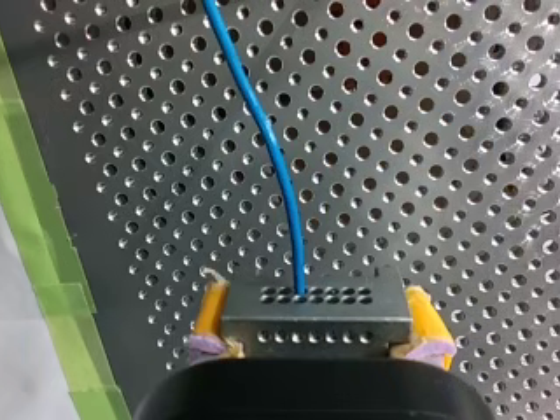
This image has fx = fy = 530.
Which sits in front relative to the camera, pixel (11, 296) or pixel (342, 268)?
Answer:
Pixel (342, 268)
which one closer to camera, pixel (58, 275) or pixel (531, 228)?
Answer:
Pixel (531, 228)
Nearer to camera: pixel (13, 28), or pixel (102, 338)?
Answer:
Pixel (13, 28)
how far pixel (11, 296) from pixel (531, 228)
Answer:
Roughly 363 mm
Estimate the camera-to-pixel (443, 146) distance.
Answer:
Roughly 304 mm
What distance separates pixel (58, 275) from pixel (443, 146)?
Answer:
Roughly 276 mm
